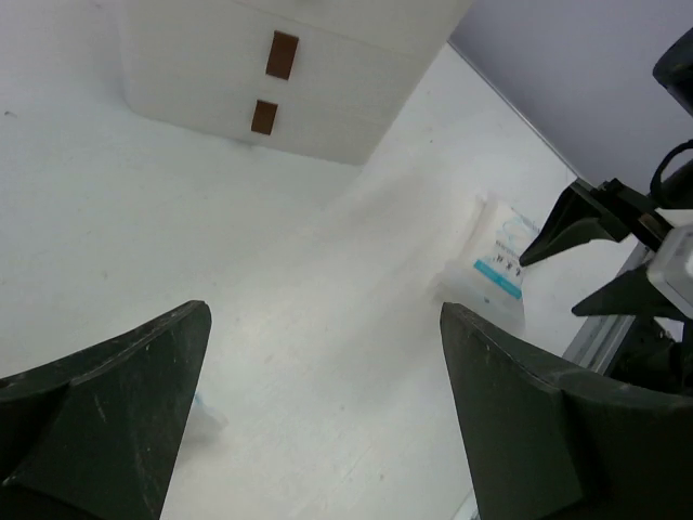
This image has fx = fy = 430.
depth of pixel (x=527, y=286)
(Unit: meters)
0.513 m, roughly.

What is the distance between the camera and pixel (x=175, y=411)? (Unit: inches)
I'd say 4.8 in.

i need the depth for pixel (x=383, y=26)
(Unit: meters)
It's about 0.339 m away.

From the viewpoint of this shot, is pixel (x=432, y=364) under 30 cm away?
No.

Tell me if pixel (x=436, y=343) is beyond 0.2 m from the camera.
Yes.

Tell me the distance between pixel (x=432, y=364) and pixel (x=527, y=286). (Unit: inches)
Just about 7.0 in.

